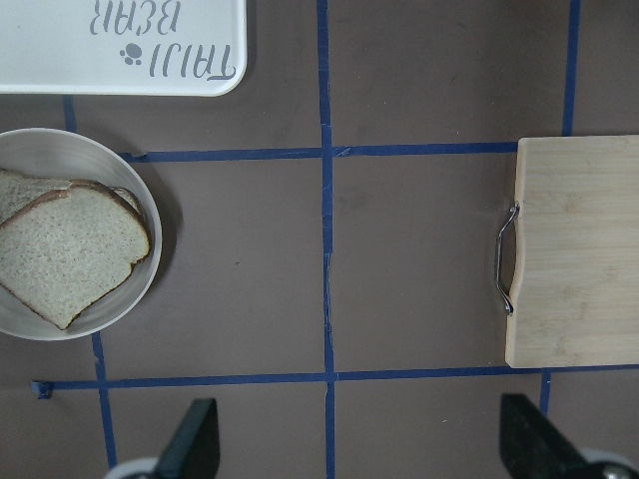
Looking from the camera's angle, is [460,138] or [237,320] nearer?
[460,138]

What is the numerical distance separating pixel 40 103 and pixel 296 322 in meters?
0.33

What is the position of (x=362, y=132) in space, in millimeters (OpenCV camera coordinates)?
(36, -101, 449)

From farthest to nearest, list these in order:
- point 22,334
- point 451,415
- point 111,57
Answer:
1. point 451,415
2. point 22,334
3. point 111,57

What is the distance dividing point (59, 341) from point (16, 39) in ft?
0.99

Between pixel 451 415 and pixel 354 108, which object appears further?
pixel 451 415

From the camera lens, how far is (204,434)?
0.422 feet

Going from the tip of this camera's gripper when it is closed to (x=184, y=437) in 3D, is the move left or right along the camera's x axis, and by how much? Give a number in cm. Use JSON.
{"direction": "left", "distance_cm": 4.8}

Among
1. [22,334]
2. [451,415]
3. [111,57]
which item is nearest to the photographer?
[111,57]

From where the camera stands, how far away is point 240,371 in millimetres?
495

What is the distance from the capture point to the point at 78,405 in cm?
49.8

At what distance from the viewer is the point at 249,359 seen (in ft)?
1.62

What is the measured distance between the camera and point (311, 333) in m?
0.49

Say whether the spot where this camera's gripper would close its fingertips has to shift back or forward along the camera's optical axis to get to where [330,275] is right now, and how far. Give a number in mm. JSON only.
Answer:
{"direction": "forward", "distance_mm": 317}

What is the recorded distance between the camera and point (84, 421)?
502 mm

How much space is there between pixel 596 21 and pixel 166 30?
40.4 cm

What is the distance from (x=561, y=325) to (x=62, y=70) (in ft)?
1.81

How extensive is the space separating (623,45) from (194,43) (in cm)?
40.8

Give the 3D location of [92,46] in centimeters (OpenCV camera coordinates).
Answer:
(-21.6, -17.6, 42.7)

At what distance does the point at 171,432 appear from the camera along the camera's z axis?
50.7 centimetres

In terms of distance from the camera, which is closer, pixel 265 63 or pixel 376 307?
pixel 265 63

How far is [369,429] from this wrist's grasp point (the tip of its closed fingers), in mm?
388

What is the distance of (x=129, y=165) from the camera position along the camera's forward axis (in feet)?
1.48

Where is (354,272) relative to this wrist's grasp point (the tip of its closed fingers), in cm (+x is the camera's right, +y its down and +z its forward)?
(2.0, -2.2, 31.8)

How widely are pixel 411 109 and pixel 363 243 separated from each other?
140 millimetres

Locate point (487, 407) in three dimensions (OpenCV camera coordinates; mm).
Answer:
(180, 190, 511)

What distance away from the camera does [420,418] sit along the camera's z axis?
20.14 inches
